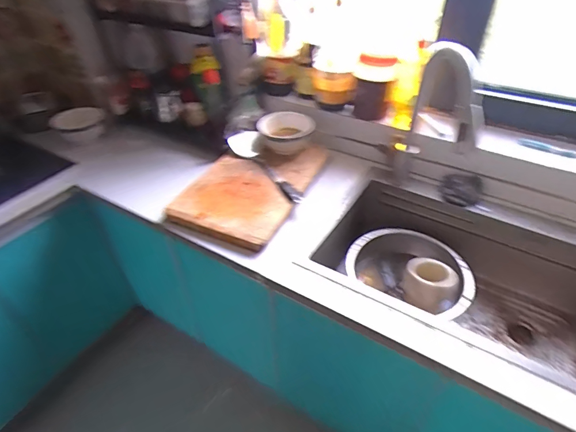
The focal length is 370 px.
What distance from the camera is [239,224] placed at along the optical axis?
0.86 meters

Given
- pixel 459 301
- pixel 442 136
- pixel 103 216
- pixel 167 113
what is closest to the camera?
pixel 459 301

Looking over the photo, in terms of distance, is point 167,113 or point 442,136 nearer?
point 442,136

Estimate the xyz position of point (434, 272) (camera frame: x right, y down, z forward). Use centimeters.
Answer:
(35.3, 13.5, 88.2)

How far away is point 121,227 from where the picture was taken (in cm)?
107.3

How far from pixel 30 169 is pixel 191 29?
624 mm

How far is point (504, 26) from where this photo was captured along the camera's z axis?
3.314ft

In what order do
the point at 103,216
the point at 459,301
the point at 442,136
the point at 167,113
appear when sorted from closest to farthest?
the point at 459,301 → the point at 442,136 → the point at 103,216 → the point at 167,113

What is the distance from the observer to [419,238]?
0.96m

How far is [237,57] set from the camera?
41.19 inches

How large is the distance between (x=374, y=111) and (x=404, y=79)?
12.9 centimetres

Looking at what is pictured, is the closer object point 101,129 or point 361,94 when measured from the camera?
point 361,94

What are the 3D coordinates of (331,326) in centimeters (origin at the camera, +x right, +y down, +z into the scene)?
(11.3, 28.7, 94.7)

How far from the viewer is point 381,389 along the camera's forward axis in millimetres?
1021

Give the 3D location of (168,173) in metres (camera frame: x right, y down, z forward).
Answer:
(-0.371, -0.131, 1.135)

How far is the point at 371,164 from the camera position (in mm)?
1104

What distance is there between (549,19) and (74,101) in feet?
4.96

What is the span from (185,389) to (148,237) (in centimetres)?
69.7

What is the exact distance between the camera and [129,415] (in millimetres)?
1341

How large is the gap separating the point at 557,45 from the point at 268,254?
102.2cm

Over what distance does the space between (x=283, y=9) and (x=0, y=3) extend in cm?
86.2

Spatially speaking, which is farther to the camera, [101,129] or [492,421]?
[101,129]

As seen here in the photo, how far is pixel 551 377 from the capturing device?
0.62 m
